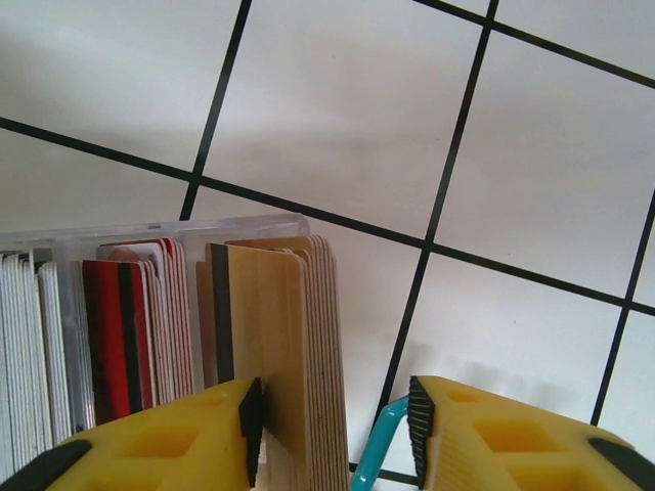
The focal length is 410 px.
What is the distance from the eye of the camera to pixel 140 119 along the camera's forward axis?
0.158 m

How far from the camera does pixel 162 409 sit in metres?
0.075

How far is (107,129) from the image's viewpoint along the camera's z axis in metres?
0.157

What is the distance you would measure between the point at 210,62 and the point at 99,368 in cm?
12.0

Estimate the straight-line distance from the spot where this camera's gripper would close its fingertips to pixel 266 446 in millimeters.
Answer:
23

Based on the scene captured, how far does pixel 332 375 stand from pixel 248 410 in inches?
0.77

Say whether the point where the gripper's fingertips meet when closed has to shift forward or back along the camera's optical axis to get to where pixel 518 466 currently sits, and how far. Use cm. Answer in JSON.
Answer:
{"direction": "back", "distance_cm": 3.6}

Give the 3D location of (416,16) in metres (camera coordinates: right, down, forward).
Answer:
(0.038, -0.098, 0.169)

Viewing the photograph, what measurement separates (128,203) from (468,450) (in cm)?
14.8

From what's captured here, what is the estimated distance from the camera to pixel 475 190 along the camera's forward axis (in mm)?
175

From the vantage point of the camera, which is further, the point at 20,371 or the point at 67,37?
the point at 67,37

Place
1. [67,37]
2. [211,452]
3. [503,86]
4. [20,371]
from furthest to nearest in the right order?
[503,86]
[67,37]
[20,371]
[211,452]

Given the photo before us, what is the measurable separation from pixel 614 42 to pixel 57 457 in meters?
0.243

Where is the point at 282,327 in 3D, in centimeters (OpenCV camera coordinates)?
(-1.0, 1.8, 9.1)

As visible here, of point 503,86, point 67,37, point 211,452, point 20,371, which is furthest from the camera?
point 503,86

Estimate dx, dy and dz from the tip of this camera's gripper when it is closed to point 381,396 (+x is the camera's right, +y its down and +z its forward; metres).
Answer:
(0.021, 0.028, 0.080)

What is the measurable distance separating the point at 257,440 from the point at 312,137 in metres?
0.118

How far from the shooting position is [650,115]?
18.3 centimetres

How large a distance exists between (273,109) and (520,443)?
0.465 ft

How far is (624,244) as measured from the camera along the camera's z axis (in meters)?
0.184

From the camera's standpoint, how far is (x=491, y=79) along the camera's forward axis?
174 mm

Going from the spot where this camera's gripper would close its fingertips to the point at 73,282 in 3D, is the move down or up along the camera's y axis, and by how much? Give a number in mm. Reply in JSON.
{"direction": "up", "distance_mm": 25}

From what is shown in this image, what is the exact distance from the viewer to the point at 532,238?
0.178 meters

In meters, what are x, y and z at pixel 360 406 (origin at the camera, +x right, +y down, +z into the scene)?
(0.014, 0.067, 0.172)

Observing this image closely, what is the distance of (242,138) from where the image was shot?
0.534ft

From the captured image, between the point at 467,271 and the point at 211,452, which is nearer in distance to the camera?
the point at 211,452
